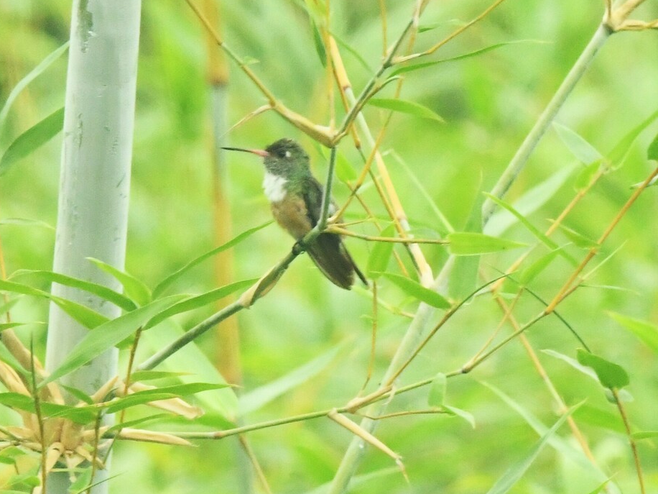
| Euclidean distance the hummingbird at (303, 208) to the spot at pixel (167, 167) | 15.9 centimeters |
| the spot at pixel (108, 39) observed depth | 45.3 centimeters |
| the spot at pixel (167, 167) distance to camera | 85.8 centimeters |
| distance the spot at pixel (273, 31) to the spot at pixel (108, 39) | 43.6 centimeters |
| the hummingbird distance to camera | 71.7 centimeters |
